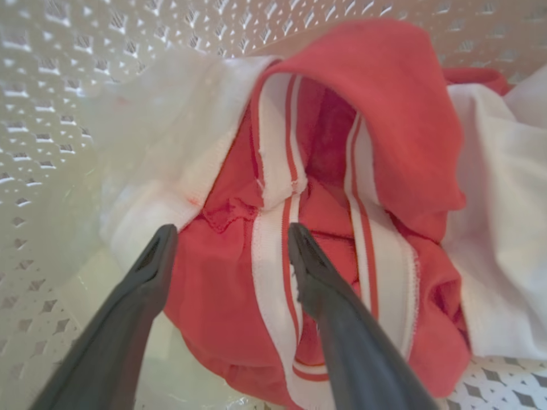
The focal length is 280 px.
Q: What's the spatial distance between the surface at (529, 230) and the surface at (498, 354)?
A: 6 cm
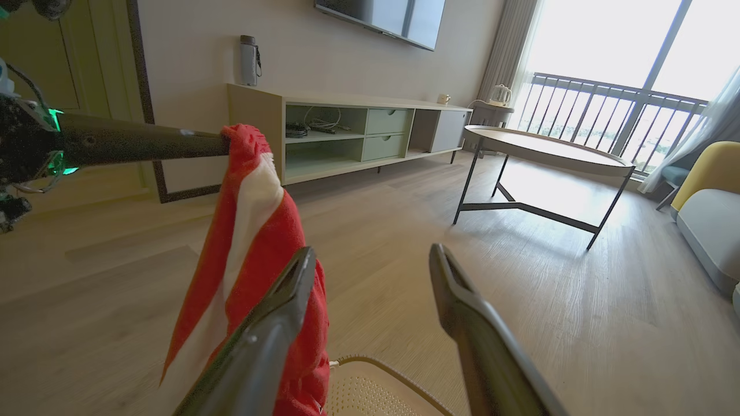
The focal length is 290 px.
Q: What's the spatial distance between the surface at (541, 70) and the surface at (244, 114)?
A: 349 cm
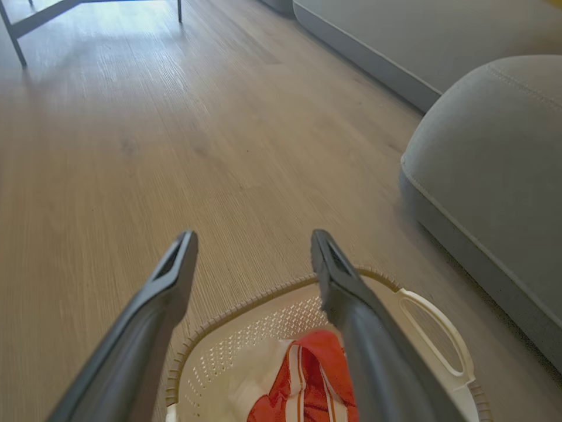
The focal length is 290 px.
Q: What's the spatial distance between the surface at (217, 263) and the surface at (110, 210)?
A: 25 cm
